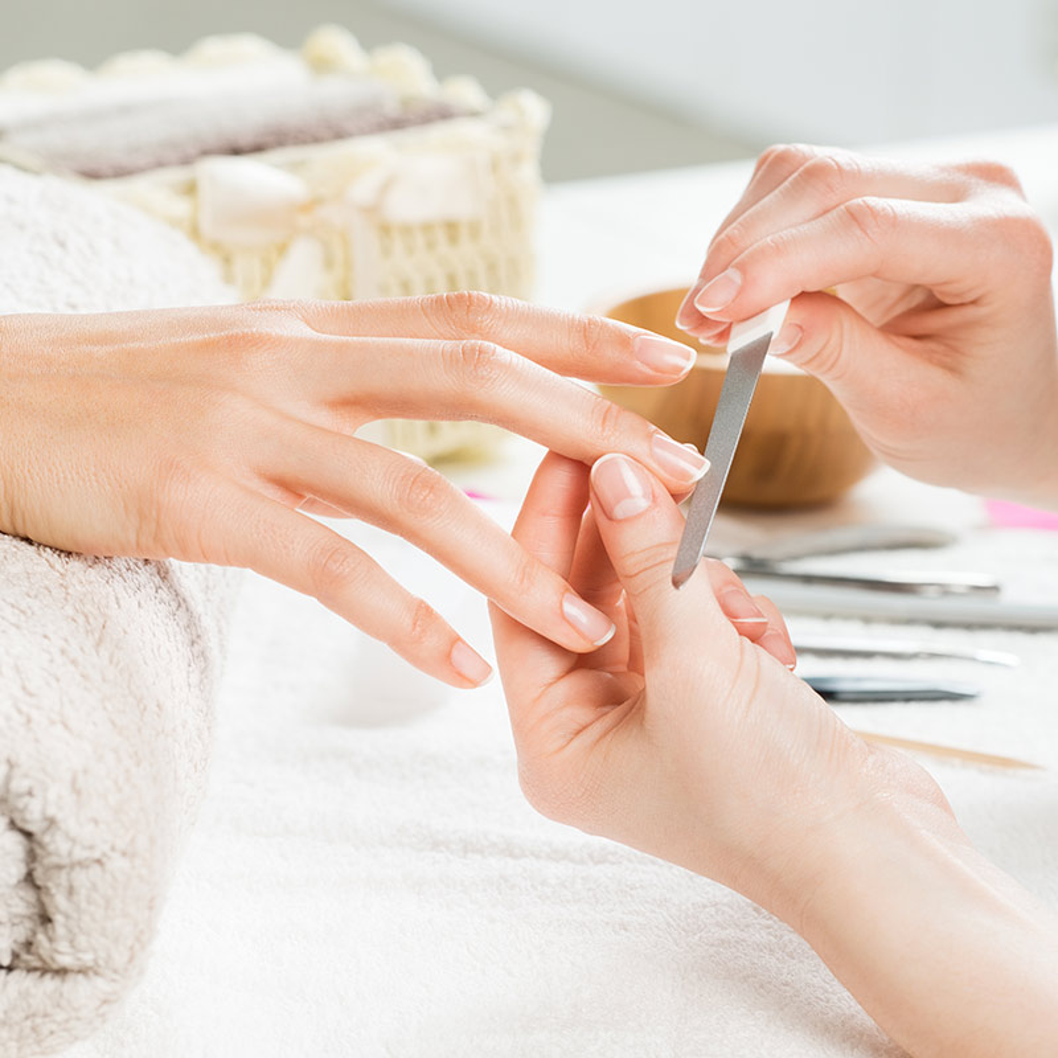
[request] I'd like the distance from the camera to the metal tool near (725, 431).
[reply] Looks like 56 centimetres.
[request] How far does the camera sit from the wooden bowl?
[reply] About 79 centimetres.
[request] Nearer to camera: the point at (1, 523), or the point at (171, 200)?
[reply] The nearer one is the point at (1, 523).
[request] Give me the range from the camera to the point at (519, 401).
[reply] 54 centimetres or so.
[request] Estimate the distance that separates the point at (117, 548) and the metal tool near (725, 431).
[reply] approx 17 centimetres
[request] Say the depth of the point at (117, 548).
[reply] Maybe 52 centimetres.
